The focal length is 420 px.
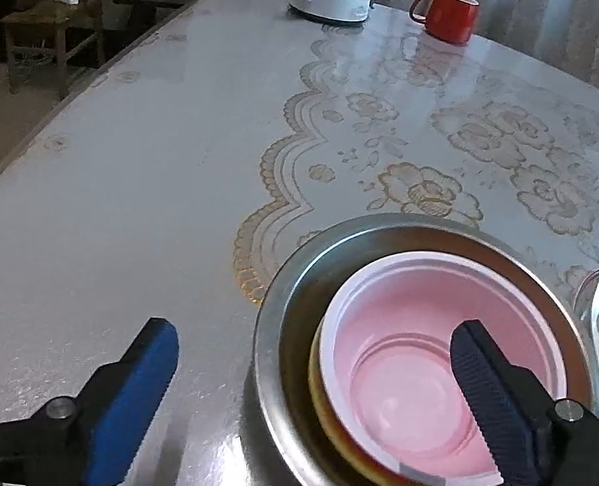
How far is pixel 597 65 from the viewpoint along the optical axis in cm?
136.1

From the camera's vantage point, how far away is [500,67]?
0.62 m

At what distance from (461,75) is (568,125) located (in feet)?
0.62

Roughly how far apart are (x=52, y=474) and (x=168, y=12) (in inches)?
81.49

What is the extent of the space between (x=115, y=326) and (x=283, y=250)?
11.3 centimetres

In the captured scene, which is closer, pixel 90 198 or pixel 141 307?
pixel 141 307

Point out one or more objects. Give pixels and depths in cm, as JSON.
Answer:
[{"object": "counter", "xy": [115, 210], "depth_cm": 25.7}, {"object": "pink bowl", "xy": [425, 385], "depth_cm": 19.3}]

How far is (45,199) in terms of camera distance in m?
0.25

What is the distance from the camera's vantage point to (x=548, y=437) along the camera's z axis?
6.3 cm

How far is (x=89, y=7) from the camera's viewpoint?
5.399 ft

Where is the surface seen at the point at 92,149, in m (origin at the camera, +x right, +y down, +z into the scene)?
(-0.165, -0.071, 0.293)

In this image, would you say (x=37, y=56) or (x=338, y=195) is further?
(x=37, y=56)

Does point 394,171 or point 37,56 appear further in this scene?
point 37,56

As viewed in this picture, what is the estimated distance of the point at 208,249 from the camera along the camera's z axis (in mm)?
251

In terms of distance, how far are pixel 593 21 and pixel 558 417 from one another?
6.533ft

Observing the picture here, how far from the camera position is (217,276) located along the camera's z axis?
240 mm

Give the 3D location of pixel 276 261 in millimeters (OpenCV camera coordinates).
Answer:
(-14, 12, 254)

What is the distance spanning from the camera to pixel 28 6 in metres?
1.58
